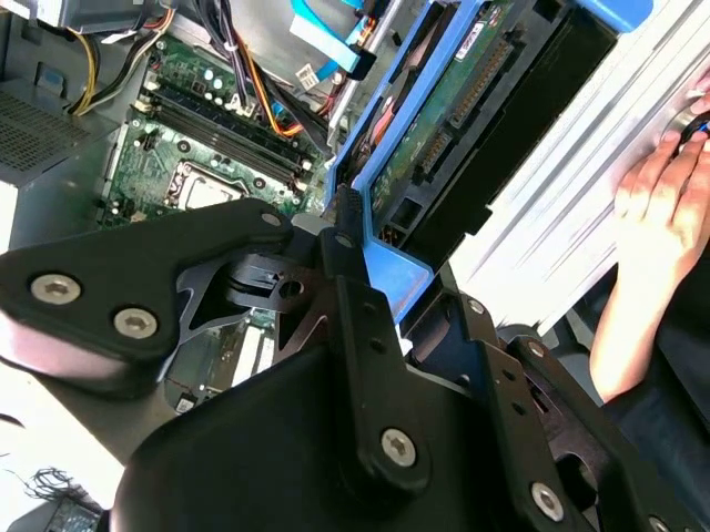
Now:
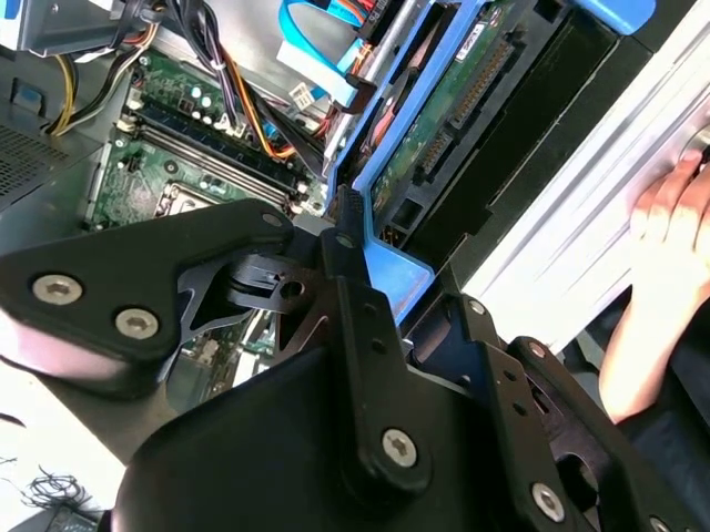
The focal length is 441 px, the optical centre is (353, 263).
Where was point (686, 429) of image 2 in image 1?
[671, 404]
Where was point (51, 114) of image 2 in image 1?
[72, 96]
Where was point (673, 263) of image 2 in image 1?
[655, 239]
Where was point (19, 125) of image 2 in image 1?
[44, 105]
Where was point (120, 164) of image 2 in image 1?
[136, 143]
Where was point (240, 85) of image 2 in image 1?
[251, 66]
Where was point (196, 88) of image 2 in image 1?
[209, 71]
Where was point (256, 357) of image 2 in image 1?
[261, 331]
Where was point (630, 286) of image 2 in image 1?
[616, 264]
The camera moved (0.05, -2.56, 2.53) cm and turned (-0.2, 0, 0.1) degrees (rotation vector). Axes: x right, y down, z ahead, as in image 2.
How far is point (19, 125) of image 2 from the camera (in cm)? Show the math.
Match in image 1: (44, 105)
Lens distortion: small
Corrected for the turn = (44, 105) rotated by (0.2, 0, -0.1) degrees = (43, 104)
Shift in x = 43 - 19 = 24 px
Pixels from centre = 43 - 353 = -310 px
Depth = (focal length × move right - pixels from centre × move ahead) / shift = (441 × 0.05 - (-310) × 2.53) / 24 = (22.05 - (-784.3)) / 24 = 806.35 / 24 = 33.6 cm
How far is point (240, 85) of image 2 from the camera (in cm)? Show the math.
Match in image 1: (251, 66)
Lens distortion: small
Corrected for the turn = (251, 66) rotated by (0.2, 0, -0.1) degrees = (250, 64)
Shift in y = 64 - 85 = -21 px
Pixels from centre = 64 - 263 = -199 px
Depth = (focal length × move down - pixels from centre × move ahead) / shift = (441 × (-2.56) - (-199) × 2.53) / (-21) = (-1128.96 - (-503.47)) / (-21) = -625.49 / (-21) = 29.8 cm
